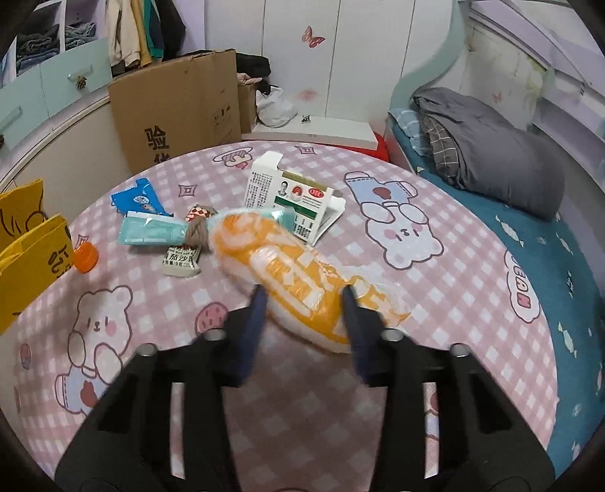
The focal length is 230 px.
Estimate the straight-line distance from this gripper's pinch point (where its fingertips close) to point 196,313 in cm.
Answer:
7.5

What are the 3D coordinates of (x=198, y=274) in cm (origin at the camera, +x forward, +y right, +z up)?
(15.8, -7.8, -3.1)

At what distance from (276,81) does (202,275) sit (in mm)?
1314

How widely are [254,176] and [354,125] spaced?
46.91 inches

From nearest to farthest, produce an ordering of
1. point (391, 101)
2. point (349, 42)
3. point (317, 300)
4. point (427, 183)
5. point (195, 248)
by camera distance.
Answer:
point (317, 300), point (195, 248), point (427, 183), point (349, 42), point (391, 101)

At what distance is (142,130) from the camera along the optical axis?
2.140 ft

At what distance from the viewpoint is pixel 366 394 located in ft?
0.352

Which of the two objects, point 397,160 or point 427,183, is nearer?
point 427,183

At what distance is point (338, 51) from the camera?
96.4 cm

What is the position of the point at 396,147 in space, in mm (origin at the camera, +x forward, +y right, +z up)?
(1075, 472, 440)

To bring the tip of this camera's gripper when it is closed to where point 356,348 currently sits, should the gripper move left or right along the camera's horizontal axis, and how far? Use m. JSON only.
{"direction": "right", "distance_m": 0.018}

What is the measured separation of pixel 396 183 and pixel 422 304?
15.1cm

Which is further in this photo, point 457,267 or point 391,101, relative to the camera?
point 391,101

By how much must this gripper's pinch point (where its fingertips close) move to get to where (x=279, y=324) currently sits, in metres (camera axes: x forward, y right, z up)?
(0.008, -0.017, -0.021)

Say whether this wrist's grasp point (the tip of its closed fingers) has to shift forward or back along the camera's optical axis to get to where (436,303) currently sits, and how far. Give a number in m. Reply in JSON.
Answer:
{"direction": "forward", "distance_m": 0.019}

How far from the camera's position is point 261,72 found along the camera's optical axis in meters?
0.965

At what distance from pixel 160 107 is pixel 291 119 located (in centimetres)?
76.2

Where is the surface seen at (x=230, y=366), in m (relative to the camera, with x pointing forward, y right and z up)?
(0.064, -0.024, -0.043)

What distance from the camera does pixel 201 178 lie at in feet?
0.794

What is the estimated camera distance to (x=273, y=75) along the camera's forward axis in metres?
1.092

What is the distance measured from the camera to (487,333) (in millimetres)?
126

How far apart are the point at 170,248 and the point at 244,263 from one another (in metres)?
0.083

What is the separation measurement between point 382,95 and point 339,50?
359 millimetres

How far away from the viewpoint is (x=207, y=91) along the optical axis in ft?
1.994

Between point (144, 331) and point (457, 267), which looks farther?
point (457, 267)

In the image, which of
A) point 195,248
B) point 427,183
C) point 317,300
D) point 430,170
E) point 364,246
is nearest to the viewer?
point 317,300

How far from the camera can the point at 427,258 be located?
0.583 feet
